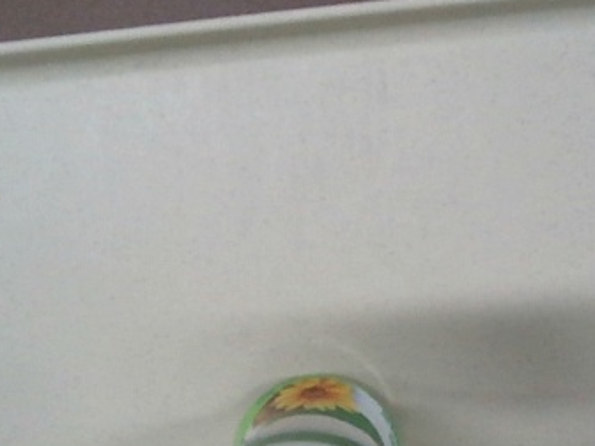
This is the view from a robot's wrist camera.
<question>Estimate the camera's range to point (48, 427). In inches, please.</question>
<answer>8.7 inches.</answer>
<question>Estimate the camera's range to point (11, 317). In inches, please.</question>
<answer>8.7 inches.</answer>
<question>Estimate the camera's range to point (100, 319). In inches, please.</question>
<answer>8.6 inches.</answer>
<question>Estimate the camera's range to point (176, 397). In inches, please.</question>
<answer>8.5 inches.</answer>
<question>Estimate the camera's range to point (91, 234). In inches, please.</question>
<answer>8.6 inches.</answer>
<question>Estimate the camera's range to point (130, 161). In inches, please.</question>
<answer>8.6 inches.</answer>
